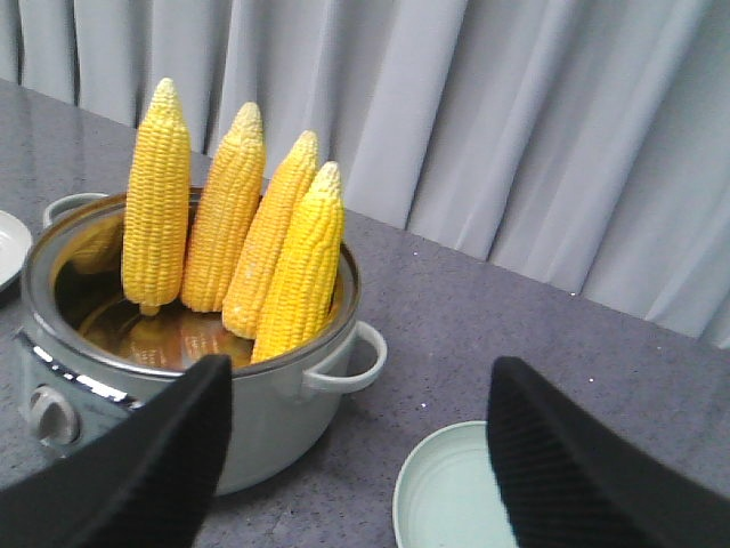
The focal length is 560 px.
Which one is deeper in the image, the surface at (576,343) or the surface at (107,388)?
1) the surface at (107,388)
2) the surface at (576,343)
2)
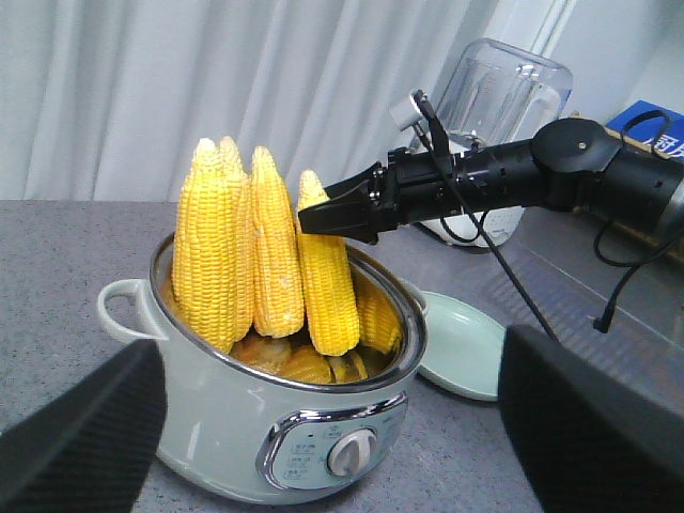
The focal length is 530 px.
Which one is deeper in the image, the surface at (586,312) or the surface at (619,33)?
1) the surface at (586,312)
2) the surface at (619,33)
2)
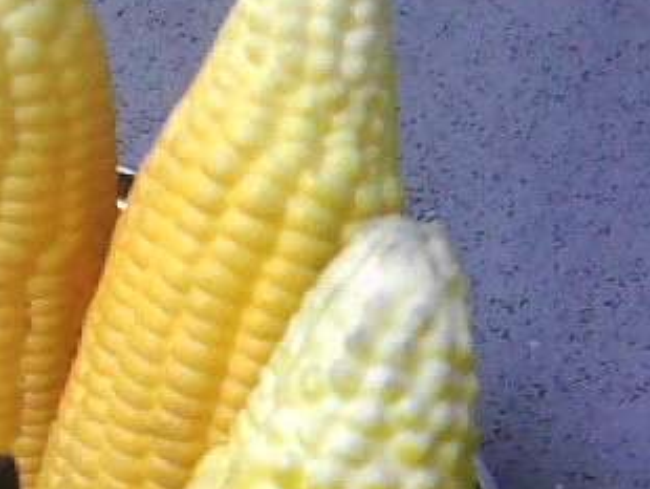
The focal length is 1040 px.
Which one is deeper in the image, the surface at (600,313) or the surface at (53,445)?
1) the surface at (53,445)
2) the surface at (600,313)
2)
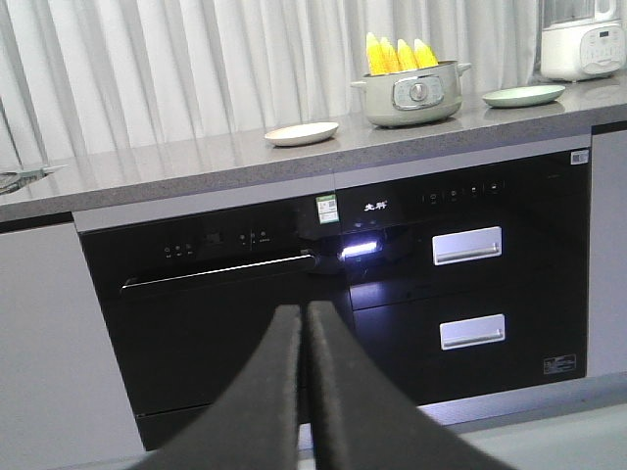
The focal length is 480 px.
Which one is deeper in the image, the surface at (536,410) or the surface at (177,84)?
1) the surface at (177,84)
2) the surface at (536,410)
1)
